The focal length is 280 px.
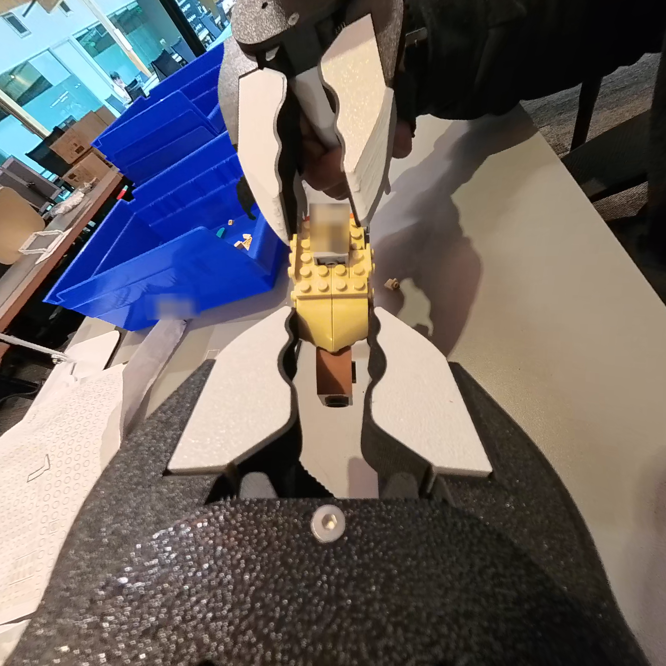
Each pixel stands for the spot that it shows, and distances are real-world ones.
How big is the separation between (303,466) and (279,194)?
0.572ft

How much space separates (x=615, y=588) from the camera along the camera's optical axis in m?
0.115

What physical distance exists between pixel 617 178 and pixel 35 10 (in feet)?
25.256

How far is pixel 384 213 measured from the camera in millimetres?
301

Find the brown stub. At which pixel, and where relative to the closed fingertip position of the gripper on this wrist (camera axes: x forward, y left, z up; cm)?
[333,375], offset (-1.8, -0.1, -3.0)

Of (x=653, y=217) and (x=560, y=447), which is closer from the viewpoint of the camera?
(x=560, y=447)

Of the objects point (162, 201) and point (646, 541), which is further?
point (162, 201)

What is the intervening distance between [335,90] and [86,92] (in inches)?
285.53

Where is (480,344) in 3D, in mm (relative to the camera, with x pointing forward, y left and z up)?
(188, -99, -8)

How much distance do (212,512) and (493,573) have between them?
0.047 meters

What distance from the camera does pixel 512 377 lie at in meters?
0.170

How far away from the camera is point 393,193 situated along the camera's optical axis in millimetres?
312

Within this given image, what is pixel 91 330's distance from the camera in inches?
19.88

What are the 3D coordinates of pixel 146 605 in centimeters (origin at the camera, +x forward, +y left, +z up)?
(4.0, 2.7, -3.9)

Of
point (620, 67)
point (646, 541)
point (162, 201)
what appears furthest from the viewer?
point (620, 67)

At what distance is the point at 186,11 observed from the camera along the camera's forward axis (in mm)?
4031

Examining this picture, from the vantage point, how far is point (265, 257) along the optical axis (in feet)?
0.948

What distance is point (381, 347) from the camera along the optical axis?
98mm
